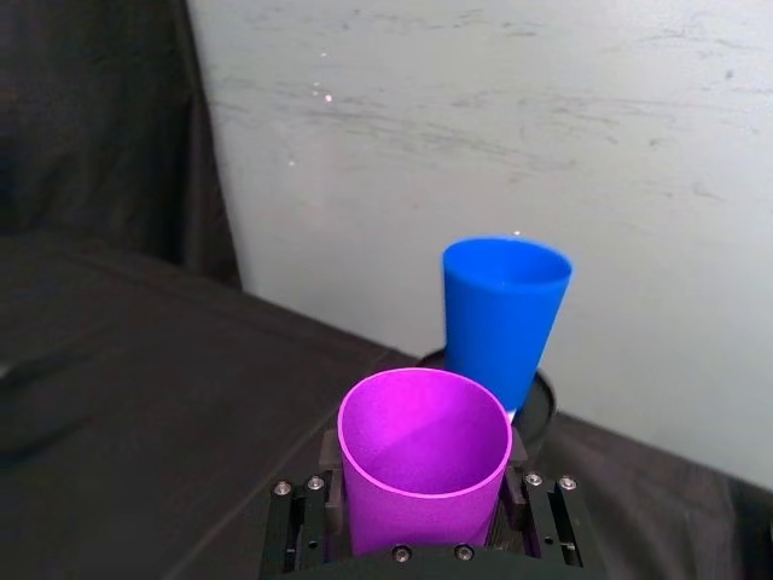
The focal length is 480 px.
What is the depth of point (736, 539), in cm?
29.7
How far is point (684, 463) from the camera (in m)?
0.349
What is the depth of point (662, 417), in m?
0.621
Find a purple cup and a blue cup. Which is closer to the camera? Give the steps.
Purple cup: pixel (422, 458), depth ≈ 16.7 cm
Blue cup: pixel (503, 315), depth ≈ 21.5 cm
Depths: 16.7 < 21.5
Answer: purple cup
